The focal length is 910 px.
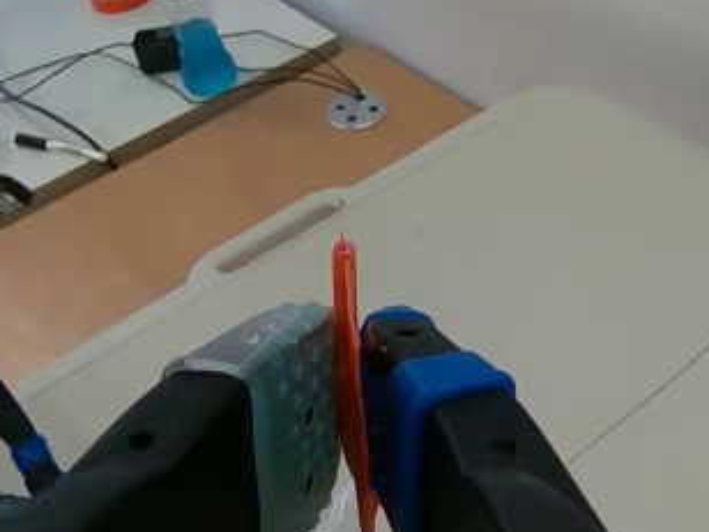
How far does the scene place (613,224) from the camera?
1.966 feet

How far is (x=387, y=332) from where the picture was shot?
120 mm

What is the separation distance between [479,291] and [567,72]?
431mm

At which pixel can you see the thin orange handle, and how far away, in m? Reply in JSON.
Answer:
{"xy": [348, 376], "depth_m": 0.126}

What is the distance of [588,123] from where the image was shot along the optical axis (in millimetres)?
681

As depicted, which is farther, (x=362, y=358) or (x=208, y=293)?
(x=208, y=293)

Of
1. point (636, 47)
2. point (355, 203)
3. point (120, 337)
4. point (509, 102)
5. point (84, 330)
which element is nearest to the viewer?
point (120, 337)

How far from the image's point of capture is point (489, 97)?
41.88 inches

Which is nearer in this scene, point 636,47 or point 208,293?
point 208,293

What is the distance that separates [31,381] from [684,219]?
1.423 feet

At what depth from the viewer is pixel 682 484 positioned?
0.453 meters

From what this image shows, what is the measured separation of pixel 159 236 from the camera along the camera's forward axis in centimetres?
101.0

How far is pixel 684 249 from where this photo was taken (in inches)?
22.46

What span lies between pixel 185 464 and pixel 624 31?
2.687 ft

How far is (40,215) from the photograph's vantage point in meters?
1.065

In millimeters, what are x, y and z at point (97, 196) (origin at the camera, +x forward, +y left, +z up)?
(1075, 294, 78)

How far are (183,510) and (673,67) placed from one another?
0.798 m

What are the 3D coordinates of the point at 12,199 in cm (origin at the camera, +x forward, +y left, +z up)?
(33.0, 12.0, 2.3)
